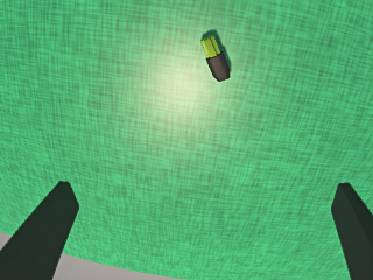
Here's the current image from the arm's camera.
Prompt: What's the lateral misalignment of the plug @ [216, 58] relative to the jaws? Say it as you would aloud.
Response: right four millimetres

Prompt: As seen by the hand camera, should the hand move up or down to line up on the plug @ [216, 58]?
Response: up

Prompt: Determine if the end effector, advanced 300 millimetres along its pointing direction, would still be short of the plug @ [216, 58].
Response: no

